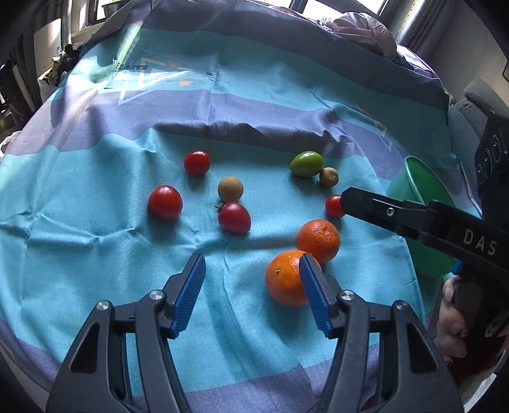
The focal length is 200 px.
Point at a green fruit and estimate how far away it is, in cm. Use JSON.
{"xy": [308, 164], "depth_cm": 22.9}
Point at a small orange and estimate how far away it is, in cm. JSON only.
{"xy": [318, 235], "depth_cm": 16.2}
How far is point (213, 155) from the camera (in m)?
0.216
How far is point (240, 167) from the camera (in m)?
0.225
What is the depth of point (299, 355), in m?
0.125
